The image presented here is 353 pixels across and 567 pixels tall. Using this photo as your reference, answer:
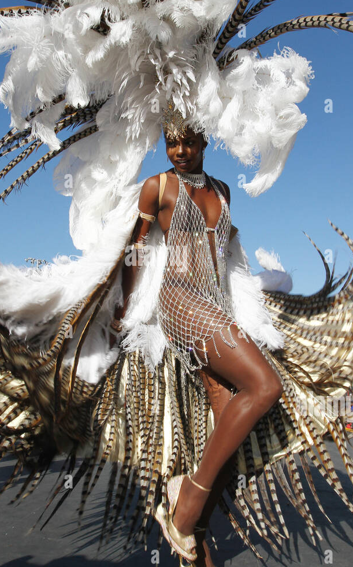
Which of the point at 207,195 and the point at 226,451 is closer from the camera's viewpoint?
the point at 226,451

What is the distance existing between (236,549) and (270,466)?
0.69m

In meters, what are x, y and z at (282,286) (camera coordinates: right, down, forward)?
(0.67, 0.02, 3.22)

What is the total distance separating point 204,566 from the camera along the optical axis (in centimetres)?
244

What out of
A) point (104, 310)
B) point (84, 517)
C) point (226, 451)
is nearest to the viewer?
point (226, 451)

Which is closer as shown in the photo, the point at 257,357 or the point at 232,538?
the point at 257,357

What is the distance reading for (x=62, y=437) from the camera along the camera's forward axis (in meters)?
2.31

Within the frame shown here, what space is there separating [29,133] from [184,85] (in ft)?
2.94

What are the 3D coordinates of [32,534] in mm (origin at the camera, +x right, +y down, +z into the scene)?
(-901, 1573, 3085)

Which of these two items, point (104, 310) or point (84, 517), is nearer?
point (104, 310)

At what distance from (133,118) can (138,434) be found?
170 centimetres

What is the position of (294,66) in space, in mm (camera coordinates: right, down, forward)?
(601, -1110, 2577)

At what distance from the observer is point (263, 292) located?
124 inches

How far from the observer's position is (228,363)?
2401mm

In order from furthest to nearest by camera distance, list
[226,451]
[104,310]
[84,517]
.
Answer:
1. [84,517]
2. [104,310]
3. [226,451]

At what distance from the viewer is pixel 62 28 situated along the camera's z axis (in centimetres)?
230

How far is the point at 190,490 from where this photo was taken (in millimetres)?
2375

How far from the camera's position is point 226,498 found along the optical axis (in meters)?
4.18

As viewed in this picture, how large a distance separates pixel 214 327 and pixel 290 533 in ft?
5.12

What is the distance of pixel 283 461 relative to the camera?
2.81 m

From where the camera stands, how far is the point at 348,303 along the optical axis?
297 centimetres

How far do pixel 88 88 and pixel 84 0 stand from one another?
40 cm

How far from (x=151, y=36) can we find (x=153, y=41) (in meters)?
0.07
